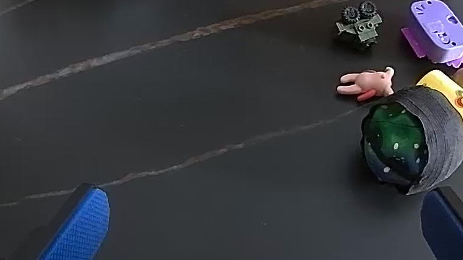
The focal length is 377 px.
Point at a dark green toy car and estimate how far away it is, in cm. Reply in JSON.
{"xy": [359, 26], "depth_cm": 28.4}
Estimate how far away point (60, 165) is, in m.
0.243
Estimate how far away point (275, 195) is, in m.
0.230
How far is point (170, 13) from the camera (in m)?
0.333
